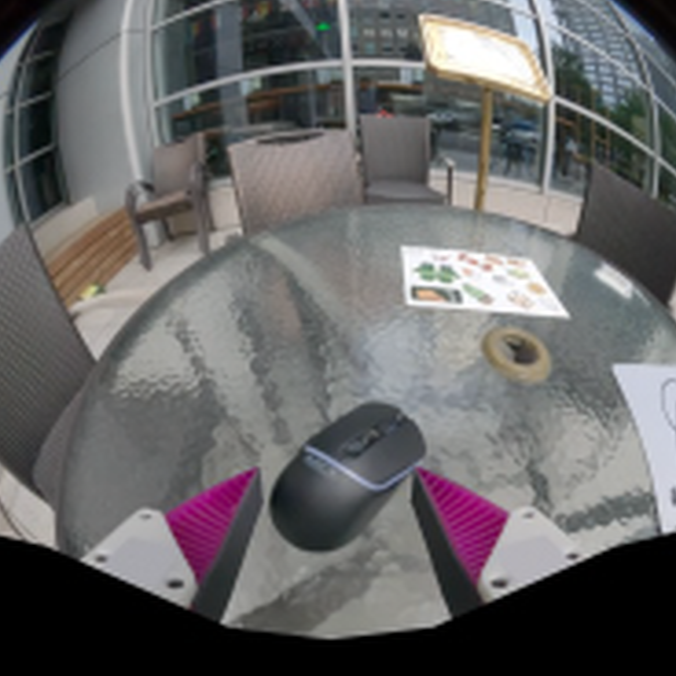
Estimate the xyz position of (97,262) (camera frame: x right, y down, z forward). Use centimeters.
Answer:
(-203.7, -66.2, 210.0)

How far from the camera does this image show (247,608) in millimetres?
134

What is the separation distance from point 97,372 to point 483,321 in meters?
0.439

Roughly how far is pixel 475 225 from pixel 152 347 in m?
0.559

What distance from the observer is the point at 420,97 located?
2136 millimetres

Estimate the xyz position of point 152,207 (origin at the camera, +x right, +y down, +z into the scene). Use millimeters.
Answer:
(-1405, -1009, 2004)

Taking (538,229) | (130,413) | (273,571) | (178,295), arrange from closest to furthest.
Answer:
(273,571) < (130,413) < (178,295) < (538,229)

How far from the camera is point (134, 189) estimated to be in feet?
6.282

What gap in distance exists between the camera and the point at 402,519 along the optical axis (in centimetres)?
18.0

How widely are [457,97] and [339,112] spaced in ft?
3.539

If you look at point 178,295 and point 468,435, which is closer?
point 468,435

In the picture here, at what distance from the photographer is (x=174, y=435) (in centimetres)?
23.5

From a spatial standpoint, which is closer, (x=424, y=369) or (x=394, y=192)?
(x=424, y=369)

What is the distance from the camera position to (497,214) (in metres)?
0.592

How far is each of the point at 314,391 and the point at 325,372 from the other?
22 millimetres

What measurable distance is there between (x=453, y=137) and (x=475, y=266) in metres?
2.703

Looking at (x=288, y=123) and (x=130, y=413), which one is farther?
(x=288, y=123)

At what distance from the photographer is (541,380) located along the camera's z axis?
25.7 centimetres

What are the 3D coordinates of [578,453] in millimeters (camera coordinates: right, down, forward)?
(199, 93, 194)

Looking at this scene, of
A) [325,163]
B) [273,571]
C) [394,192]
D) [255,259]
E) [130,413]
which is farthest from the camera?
[394,192]

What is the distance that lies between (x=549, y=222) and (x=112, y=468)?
3.328 m

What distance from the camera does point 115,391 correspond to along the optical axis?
27.2 centimetres

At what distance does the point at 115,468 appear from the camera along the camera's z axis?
0.675 feet
